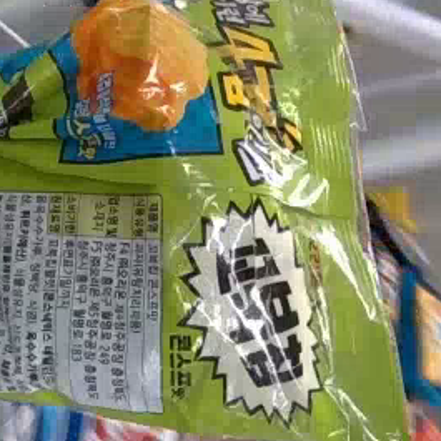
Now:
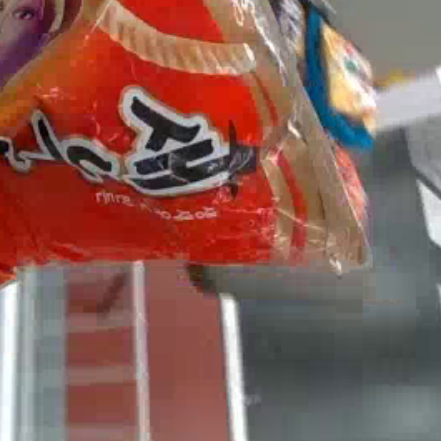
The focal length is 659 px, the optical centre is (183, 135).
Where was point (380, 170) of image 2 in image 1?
out of view
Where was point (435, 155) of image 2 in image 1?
out of view
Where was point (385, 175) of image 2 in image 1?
out of view
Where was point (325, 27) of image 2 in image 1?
[419, 288]
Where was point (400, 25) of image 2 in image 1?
out of view
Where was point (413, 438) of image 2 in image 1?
out of view
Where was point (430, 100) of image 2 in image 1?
out of view
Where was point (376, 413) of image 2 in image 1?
out of view
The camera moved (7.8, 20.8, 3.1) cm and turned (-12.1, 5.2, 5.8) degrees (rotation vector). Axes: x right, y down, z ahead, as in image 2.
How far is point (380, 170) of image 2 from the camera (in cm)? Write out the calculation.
In image 1: out of view, so can't triangulate
Estimated depth ≈ 482.2 cm
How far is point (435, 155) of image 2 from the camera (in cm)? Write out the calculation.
In image 1: out of view, so can't triangulate
Estimated depth ≈ 598.5 cm
